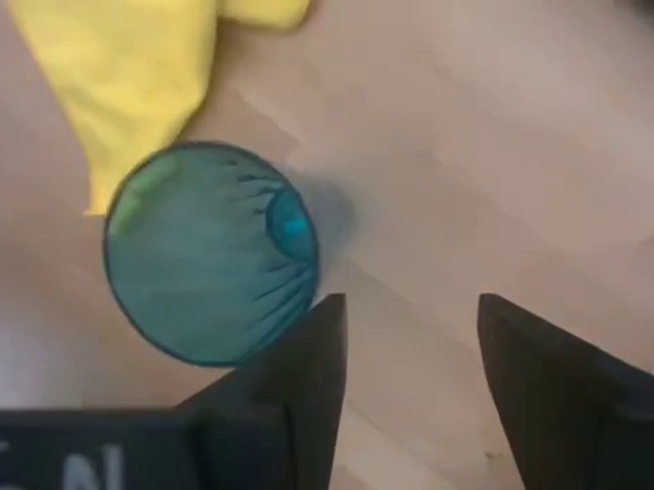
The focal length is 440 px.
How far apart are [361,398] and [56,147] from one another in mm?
308

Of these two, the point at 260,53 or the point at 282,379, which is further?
the point at 260,53

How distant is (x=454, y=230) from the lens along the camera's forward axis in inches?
11.94

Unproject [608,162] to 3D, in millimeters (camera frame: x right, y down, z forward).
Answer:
(183, -54, 273)

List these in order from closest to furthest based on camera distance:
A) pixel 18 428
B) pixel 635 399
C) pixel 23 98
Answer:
pixel 18 428
pixel 635 399
pixel 23 98

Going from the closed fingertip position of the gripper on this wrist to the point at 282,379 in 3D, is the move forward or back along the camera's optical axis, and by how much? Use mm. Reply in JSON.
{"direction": "back", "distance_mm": 37}

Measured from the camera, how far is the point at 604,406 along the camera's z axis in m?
0.057

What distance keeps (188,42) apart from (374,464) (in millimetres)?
335

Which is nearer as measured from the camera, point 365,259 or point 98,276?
point 365,259

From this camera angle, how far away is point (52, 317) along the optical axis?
39.3cm

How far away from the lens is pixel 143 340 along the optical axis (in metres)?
0.377

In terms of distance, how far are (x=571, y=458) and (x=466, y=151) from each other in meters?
0.254

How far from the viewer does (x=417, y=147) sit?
0.300 metres

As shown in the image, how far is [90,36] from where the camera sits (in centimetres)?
33.5

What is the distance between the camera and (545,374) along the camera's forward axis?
0.071 meters

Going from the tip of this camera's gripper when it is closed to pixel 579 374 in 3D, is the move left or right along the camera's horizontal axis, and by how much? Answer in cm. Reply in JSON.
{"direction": "right", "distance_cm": 1.8}

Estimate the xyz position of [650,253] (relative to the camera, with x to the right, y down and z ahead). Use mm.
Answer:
(215, 6, 275)

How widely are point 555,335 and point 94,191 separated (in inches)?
13.87

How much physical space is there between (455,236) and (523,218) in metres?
0.047

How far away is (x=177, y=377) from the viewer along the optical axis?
0.374 m

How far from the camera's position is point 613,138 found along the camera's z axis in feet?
0.884

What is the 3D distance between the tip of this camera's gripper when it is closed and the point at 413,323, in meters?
0.221

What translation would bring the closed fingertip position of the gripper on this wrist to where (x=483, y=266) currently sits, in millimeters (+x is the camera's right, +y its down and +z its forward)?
(89, -4, 195)

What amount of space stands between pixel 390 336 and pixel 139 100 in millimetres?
247

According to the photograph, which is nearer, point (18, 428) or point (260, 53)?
point (18, 428)

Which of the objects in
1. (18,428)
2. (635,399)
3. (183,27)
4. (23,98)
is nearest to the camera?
(18,428)

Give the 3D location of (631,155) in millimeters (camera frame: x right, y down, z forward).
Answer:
(197, -58, 269)
